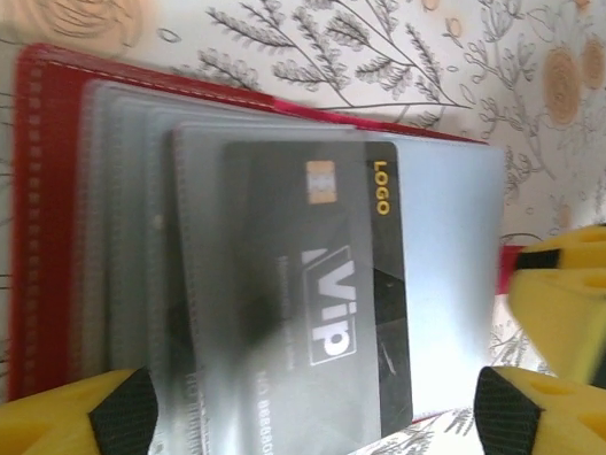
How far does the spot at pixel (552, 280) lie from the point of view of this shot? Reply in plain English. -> 0.144m, roughly.
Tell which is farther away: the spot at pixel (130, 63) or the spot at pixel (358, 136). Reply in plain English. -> The spot at pixel (358, 136) is more distant.
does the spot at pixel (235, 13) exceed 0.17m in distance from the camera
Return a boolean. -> false
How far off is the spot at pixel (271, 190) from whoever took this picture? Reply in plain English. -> About 0.109m from the camera.
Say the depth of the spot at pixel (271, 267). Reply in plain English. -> About 0.109m from the camera.
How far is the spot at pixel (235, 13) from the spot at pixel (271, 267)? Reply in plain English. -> Roughly 0.067m.
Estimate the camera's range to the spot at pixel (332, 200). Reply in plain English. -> I'd estimate 0.117m.
